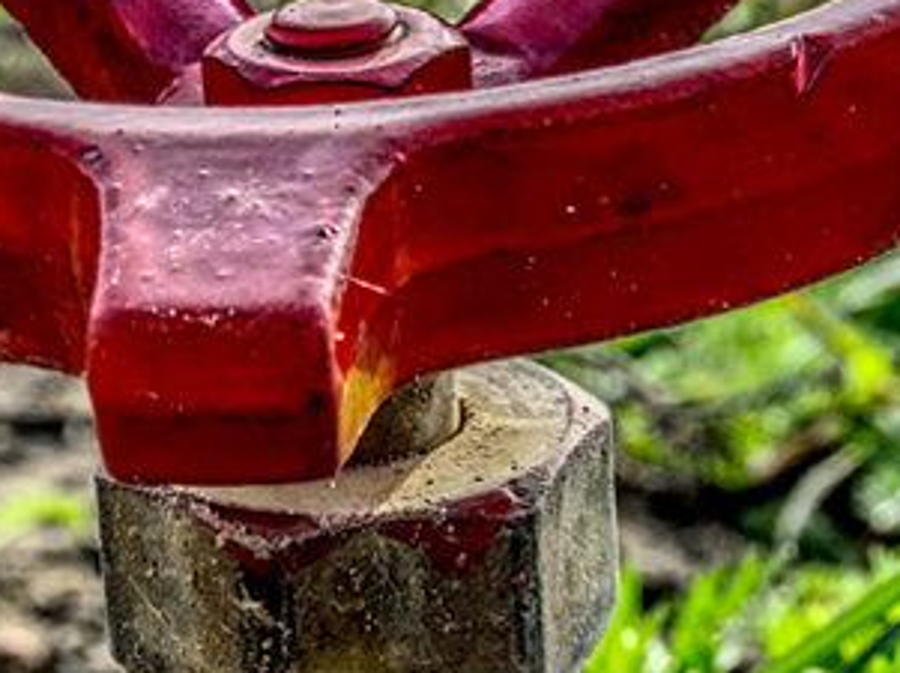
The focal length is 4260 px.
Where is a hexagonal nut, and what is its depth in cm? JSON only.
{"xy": [381, 575], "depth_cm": 27.4}
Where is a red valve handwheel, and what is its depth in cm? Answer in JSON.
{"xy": [339, 121], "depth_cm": 24.8}
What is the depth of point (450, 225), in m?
0.249
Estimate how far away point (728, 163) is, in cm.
25.1
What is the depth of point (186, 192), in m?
0.245
